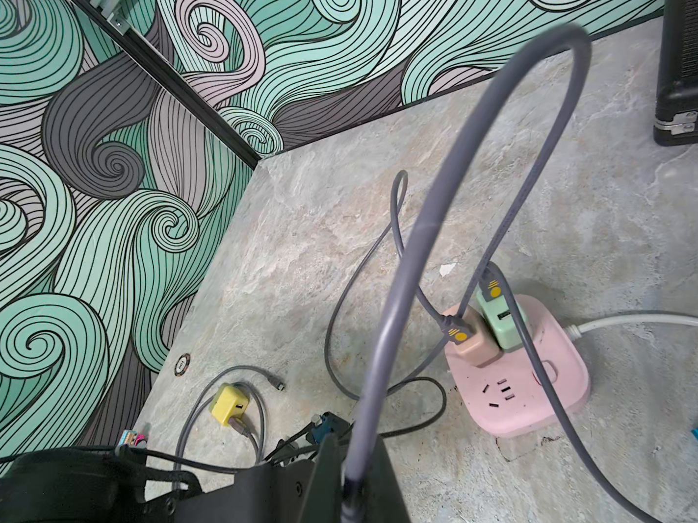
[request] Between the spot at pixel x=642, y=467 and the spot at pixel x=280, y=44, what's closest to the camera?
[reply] spot at pixel x=642, y=467
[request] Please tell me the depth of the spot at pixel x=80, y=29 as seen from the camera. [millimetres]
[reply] 600
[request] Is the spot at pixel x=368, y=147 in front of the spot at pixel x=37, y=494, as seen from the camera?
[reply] Nope
